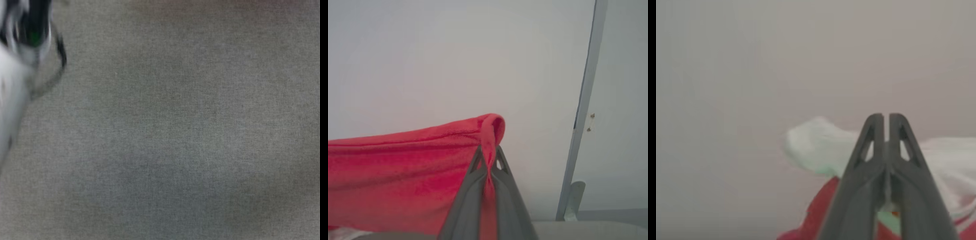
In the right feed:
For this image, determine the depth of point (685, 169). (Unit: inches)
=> 13.6 inches
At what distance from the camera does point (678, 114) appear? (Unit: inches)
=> 12.4 inches
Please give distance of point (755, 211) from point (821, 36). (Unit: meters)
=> 0.221 meters
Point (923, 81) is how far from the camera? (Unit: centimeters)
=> 34.5 centimeters
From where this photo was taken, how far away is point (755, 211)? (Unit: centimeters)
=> 39.0 centimeters
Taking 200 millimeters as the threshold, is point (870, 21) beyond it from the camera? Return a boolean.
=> true
